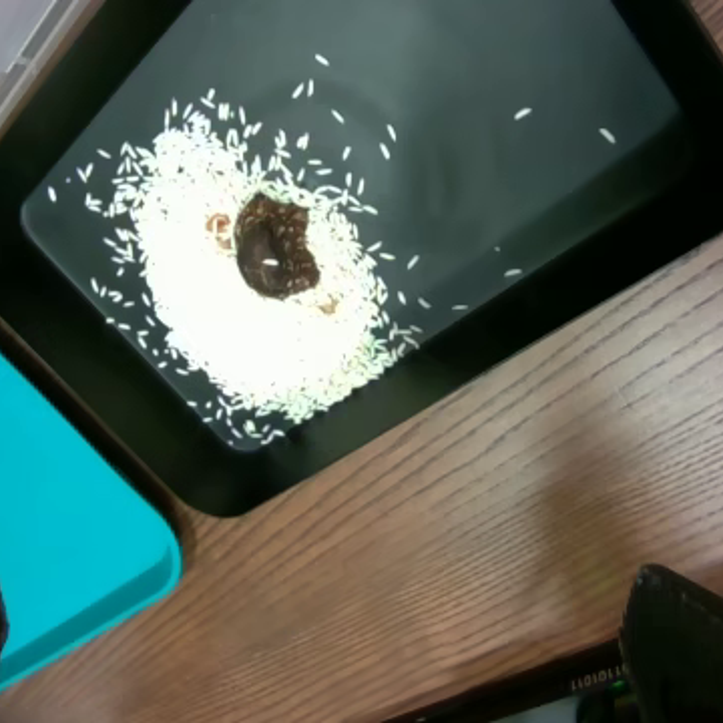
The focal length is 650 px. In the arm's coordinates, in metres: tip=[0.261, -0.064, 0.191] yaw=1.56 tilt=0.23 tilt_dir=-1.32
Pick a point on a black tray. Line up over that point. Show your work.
Black tray: at (589, 219)
Going straight down, the gripper lands at: (421, 224)
Error right in the image: about 0.064 m
Error up in the image: about 0.007 m
Image right, in the arm's axes = (cos(yaw), sin(yaw)) = (cos(1.56), sin(1.56)) = (0.011, 1.000)
Image up, in the arm's axes = (-sin(yaw), cos(yaw)) = (-1.000, 0.011)
Move = error right * image right + error up * image up = 0.064 * (0.011, 1.000) + 0.007 * (-1.000, 0.011) = (-0.006, 0.064) m
New position = tip + move = (0.261, -0.064) + (-0.006, 0.064) = (0.255, 0.000) m
Length of the move = sqrt((-0.006)^2 + 0.064^2) = 0.064 m
Lined up before the move (within 0.02 m)? 0.064 >= 0.02, so no
